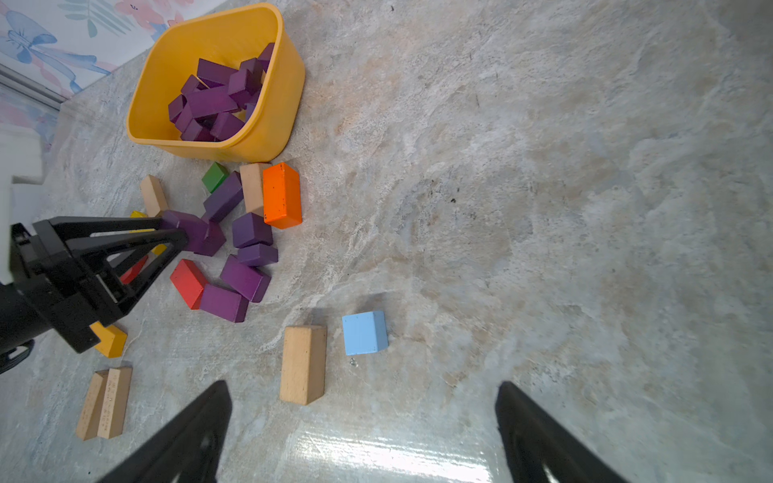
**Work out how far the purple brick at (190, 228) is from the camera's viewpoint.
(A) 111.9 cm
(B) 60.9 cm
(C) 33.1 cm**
(C) 33.1 cm

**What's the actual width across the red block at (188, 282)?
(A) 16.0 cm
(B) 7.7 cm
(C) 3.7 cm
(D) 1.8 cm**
(C) 3.7 cm

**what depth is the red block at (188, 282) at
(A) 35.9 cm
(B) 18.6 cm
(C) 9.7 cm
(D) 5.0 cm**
(A) 35.9 cm

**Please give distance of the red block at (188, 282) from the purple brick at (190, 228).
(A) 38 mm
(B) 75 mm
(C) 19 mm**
(B) 75 mm

